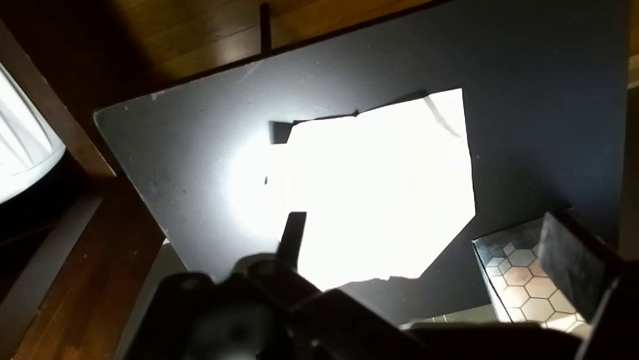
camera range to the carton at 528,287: 39 centimeters.
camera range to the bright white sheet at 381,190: 44 centimeters.
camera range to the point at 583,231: 14 centimeters.
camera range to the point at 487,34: 36 centimeters.
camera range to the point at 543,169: 43 centimeters.
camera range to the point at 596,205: 45 centimeters.
